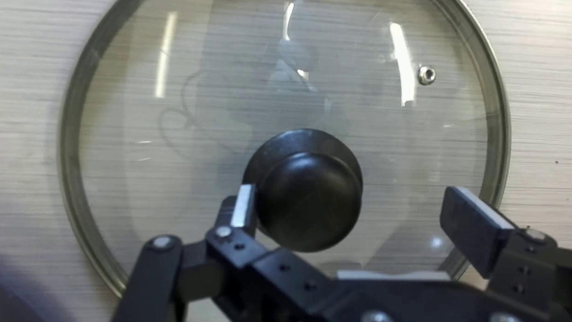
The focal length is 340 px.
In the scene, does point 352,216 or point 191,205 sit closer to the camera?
point 352,216

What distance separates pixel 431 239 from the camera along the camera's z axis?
223 mm

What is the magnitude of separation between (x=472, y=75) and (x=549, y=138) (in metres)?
0.07

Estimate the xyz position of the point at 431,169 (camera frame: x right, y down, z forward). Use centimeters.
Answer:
(9.0, 0.5, 21.3)

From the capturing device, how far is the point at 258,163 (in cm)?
16.9

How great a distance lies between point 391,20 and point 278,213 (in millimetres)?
125

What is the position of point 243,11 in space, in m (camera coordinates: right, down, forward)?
(-0.023, -0.080, 0.183)

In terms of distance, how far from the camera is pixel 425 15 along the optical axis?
0.626 ft

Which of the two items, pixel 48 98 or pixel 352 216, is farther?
pixel 48 98

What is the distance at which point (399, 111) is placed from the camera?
0.20 m

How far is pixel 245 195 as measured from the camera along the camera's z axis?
143mm

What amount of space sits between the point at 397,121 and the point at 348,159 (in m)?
0.05

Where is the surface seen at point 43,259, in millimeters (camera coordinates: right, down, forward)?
(-146, 59, 205)

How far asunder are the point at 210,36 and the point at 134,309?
0.15m

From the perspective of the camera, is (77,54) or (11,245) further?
(11,245)

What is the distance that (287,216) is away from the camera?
0.505 feet

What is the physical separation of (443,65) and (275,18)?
100 mm

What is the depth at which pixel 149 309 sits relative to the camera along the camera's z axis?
0.268ft

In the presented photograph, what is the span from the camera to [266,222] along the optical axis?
15.7cm

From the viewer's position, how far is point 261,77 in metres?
0.19

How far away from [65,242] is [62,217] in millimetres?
16

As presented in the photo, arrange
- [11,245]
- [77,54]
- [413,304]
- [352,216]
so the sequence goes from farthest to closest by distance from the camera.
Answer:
[11,245], [77,54], [352,216], [413,304]

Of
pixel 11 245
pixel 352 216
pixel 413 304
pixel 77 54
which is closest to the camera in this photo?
pixel 413 304
